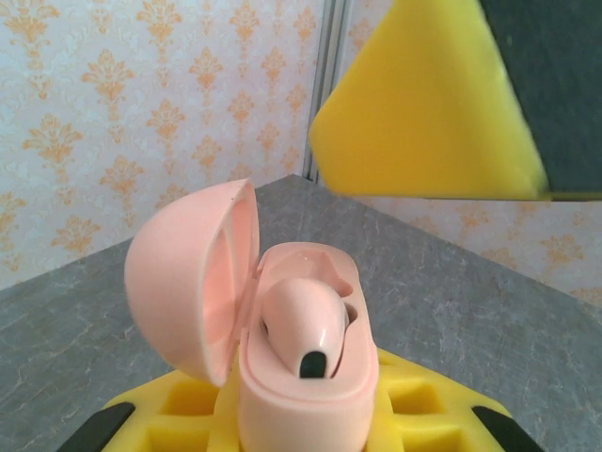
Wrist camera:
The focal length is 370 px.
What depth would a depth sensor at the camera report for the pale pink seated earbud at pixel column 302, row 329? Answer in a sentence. I'd say 52 mm.
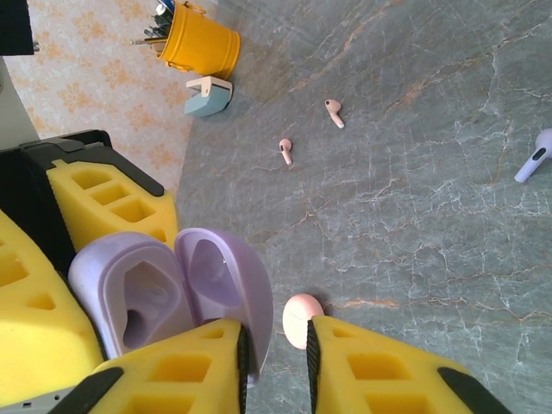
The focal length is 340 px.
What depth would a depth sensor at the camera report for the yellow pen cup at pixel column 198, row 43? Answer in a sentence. I'd say 539 mm.
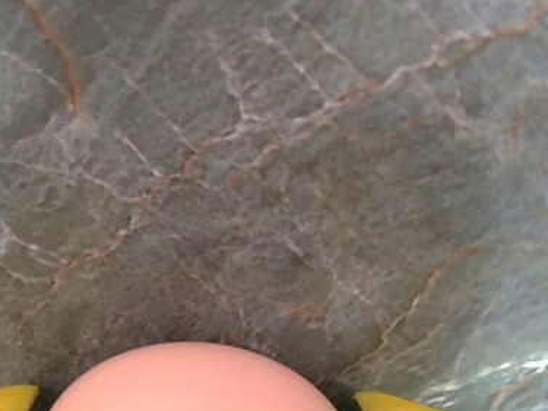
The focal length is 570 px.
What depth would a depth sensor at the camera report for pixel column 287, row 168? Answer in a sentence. I'd say 75 mm.
